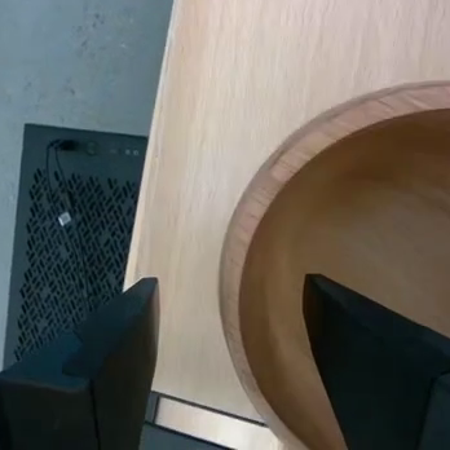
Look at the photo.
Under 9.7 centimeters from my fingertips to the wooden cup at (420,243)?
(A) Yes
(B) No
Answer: (A)
